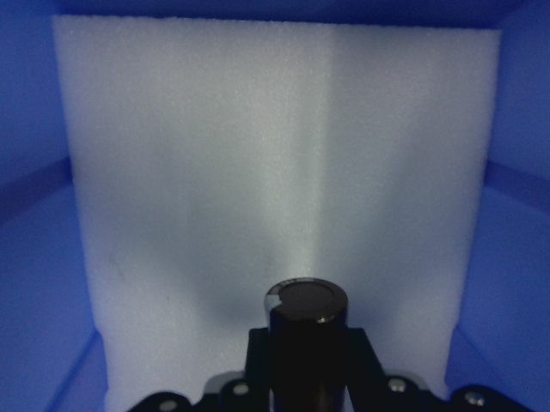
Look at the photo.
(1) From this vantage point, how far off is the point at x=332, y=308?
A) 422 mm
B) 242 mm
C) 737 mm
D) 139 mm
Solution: D
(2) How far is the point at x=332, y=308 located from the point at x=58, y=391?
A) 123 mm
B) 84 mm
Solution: A
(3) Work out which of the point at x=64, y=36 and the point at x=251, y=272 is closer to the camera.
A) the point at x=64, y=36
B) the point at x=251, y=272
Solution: A
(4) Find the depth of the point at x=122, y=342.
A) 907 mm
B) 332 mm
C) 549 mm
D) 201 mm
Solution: D
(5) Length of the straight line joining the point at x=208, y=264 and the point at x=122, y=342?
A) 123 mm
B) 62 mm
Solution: B
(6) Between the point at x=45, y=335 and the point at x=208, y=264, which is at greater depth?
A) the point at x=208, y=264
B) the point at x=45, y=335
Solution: A
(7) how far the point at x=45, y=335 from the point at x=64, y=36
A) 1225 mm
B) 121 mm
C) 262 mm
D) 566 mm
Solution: B
